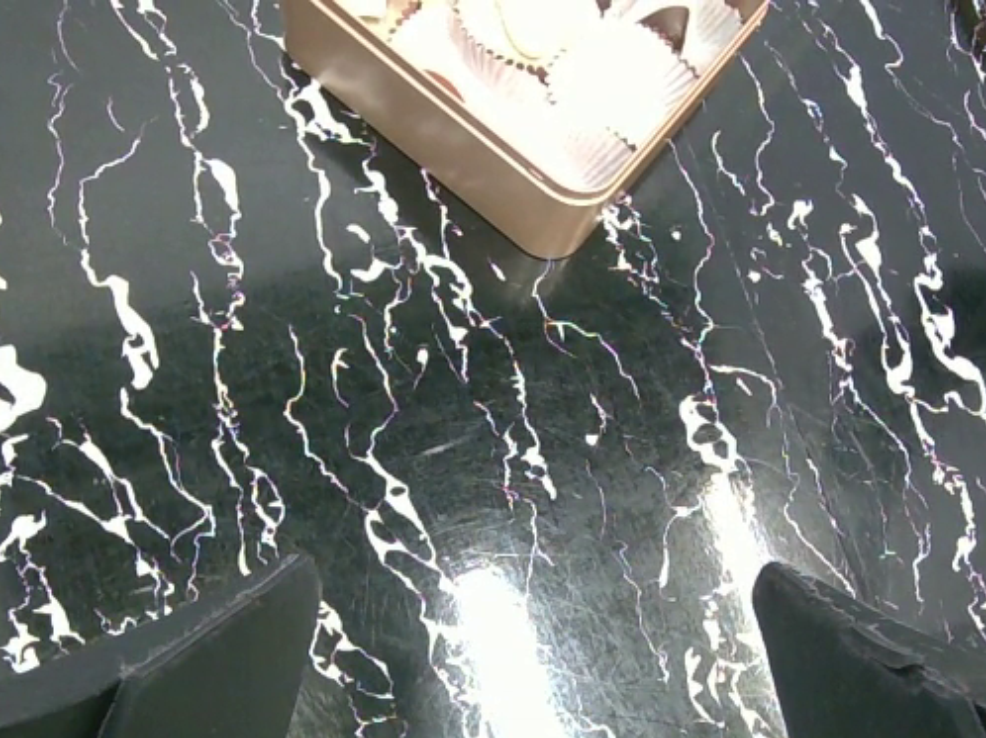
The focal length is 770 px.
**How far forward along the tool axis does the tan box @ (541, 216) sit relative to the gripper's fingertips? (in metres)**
Along where the gripper points, the separation between its tips and the tan box @ (541, 216) is 0.242m.

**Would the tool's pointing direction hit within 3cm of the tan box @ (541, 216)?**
no

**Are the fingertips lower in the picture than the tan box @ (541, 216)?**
Yes.

